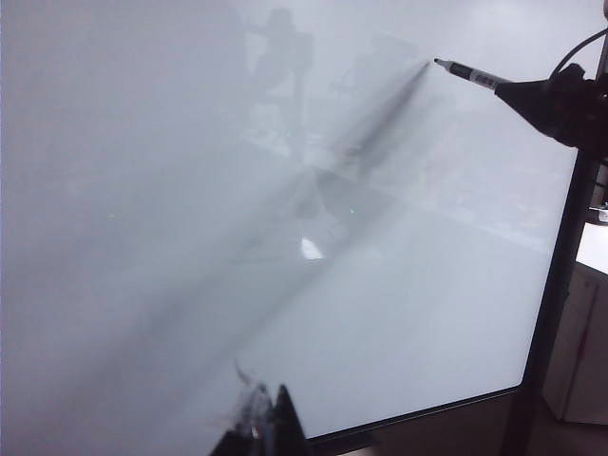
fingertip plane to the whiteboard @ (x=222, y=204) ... 13.8 inches
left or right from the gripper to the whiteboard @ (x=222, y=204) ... left
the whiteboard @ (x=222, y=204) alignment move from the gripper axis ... left by 3.5 inches and down by 4.8 inches
